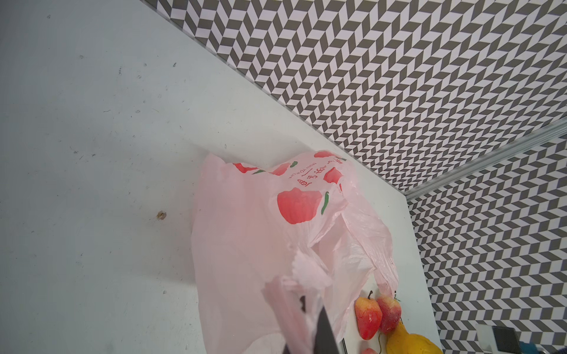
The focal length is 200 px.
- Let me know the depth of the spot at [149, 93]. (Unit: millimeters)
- 323 mm.
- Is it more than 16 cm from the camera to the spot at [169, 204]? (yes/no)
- Yes.
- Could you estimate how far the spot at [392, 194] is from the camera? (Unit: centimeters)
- 82.8 cm.
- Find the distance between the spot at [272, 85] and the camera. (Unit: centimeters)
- 52.8 cm.
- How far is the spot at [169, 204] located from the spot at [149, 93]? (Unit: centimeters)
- 18.3 cm.
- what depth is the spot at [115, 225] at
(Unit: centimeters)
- 23.8 cm.
